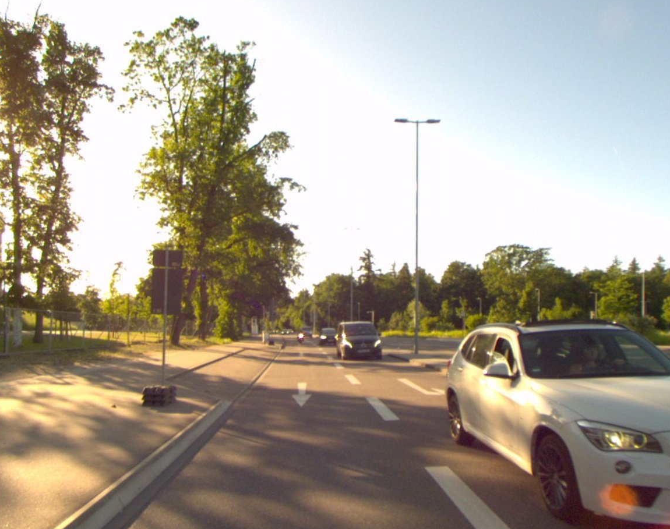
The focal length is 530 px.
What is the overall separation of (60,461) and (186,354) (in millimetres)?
22577

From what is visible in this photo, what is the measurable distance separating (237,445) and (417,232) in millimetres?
21767

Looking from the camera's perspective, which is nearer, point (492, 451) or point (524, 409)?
point (524, 409)

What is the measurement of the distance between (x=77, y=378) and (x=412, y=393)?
956 cm

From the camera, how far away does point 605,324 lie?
1810 inches

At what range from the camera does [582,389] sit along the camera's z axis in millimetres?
5075

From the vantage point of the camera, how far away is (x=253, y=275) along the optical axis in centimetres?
5673

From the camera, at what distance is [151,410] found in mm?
9282

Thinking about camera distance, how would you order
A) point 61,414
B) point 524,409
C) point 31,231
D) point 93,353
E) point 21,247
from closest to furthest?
point 524,409 < point 61,414 < point 93,353 < point 21,247 < point 31,231

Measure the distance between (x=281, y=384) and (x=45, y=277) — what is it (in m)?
25.1

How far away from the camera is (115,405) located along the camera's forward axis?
10150mm

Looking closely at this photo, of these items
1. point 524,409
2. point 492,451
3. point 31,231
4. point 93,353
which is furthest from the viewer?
point 31,231

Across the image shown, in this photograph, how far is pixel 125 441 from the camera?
6965 millimetres

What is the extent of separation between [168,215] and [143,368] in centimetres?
2279

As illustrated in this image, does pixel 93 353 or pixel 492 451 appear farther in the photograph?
pixel 93 353

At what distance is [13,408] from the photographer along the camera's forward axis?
31.2 ft

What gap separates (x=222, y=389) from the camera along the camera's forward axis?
14468 millimetres

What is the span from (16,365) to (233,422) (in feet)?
41.3

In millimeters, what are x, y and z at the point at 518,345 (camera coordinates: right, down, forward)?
(2017, 911, 5850)

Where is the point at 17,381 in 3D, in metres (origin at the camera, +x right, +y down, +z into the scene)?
(-8.41, 3.10, 13.46)

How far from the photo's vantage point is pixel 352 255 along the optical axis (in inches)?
2280

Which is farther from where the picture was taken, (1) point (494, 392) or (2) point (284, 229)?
(2) point (284, 229)

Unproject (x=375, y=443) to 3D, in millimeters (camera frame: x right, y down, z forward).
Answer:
(594, 2586, 7387)
